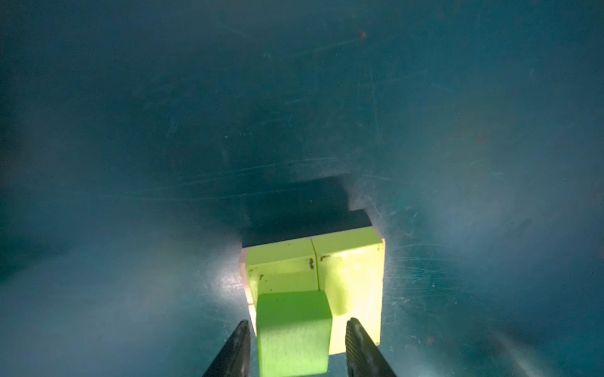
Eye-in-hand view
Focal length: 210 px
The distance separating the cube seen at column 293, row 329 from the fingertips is 1.1 cm.
